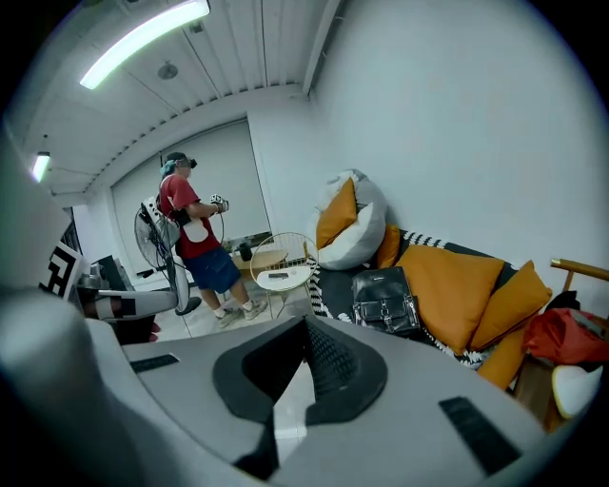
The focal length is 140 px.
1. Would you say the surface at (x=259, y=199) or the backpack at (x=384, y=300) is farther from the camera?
The surface at (x=259, y=199) is further.
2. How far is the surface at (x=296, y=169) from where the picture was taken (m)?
It's roughly 2.045m from the lens.
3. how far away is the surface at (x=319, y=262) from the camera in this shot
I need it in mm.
Depth: 1178mm.
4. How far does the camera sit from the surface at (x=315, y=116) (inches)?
Maybe 73.7in.
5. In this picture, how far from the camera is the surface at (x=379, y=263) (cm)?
94.7cm from the camera.
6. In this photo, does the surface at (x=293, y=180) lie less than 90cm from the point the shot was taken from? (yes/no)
no
